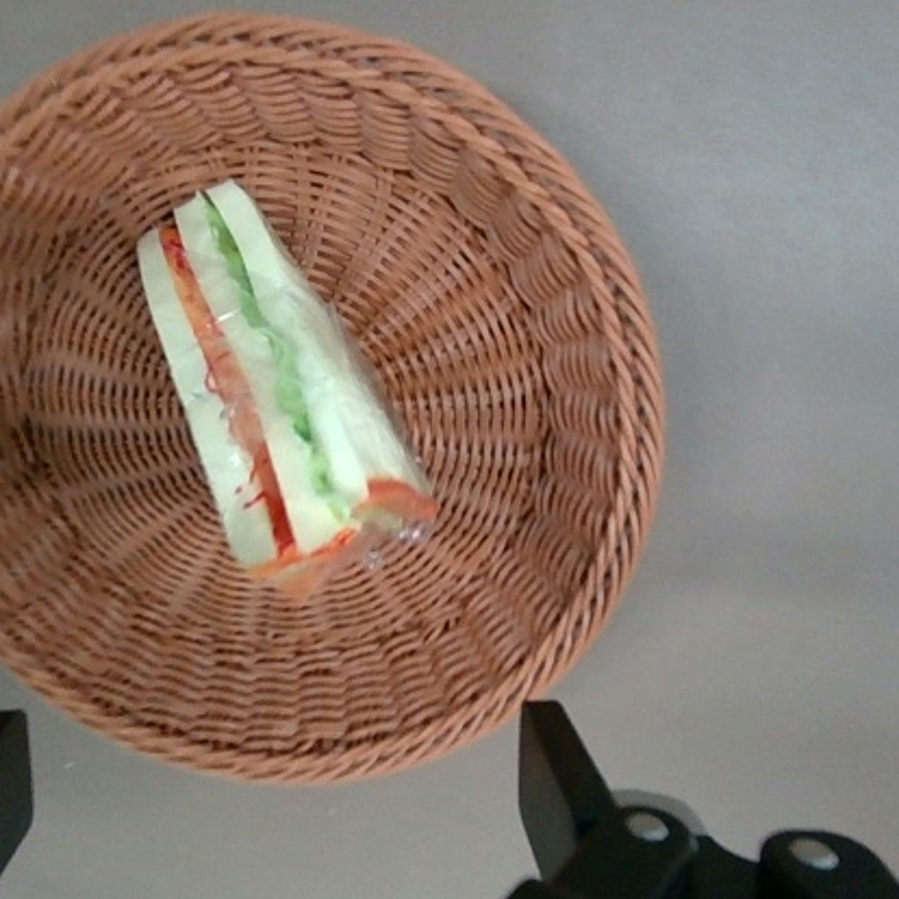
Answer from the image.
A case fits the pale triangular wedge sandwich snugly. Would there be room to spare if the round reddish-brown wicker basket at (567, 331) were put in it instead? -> No
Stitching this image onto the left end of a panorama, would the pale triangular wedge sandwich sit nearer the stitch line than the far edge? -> No
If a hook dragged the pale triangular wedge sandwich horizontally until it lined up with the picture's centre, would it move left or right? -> Right
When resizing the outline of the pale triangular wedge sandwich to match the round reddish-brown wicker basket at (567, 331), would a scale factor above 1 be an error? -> No
